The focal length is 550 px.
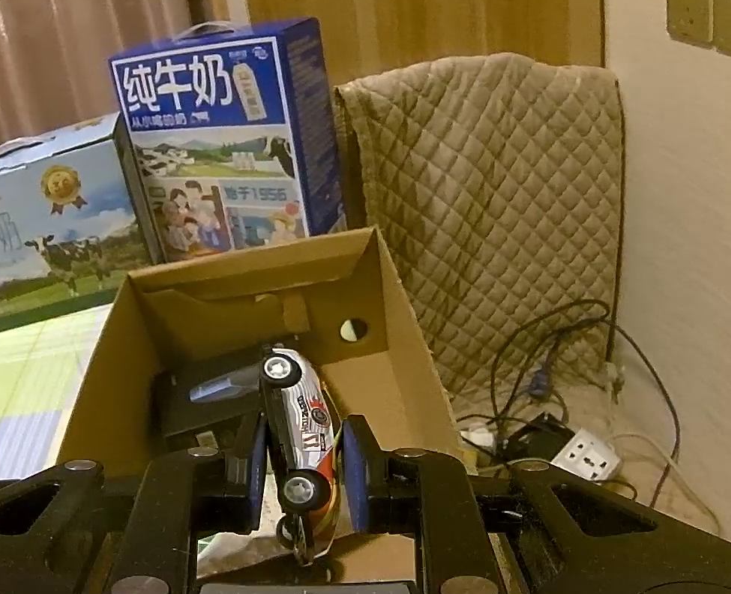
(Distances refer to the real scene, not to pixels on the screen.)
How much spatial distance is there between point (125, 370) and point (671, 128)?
0.697 meters

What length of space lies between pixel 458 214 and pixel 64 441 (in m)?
0.567

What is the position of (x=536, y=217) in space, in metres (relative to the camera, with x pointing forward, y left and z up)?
(0.766, -0.243, 0.111)

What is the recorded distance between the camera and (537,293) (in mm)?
818

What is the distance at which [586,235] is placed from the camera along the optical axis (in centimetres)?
79.7

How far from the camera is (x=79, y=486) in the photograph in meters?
0.076

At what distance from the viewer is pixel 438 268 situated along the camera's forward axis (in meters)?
0.756

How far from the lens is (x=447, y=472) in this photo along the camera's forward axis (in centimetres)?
8.7

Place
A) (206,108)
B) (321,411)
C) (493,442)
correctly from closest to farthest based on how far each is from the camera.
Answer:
(321,411), (206,108), (493,442)

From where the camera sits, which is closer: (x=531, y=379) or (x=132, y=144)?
(x=132, y=144)

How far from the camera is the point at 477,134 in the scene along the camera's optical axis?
2.269 ft

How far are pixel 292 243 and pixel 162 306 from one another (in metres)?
0.125

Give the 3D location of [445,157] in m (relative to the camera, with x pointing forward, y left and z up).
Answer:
(0.697, -0.104, 0.176)

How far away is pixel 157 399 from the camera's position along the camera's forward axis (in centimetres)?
43.0

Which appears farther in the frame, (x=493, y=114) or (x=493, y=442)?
(x=493, y=442)

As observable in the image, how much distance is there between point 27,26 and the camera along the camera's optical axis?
1.146 meters

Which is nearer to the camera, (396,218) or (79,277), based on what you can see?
(79,277)

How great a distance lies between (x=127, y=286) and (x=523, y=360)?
24.73 inches

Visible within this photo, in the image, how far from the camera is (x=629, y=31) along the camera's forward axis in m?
0.661

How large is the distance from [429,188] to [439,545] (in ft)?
2.184

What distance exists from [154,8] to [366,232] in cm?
113.8

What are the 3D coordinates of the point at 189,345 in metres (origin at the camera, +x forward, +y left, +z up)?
(0.479, 0.155, -0.043)

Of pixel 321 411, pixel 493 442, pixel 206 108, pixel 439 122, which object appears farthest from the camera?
pixel 493 442
